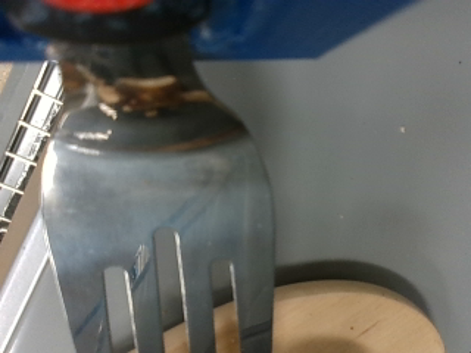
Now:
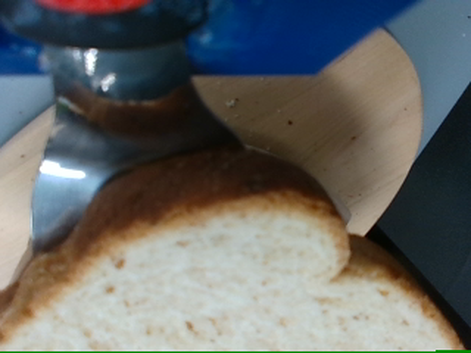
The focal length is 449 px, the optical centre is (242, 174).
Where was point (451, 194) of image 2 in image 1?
out of view
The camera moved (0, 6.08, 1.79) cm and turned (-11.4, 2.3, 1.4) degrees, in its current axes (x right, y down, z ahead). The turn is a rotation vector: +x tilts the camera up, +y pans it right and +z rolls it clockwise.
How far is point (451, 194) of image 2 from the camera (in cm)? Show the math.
Match in image 1: out of view, so can't triangulate
Depth by eye ≈ 21.7 cm
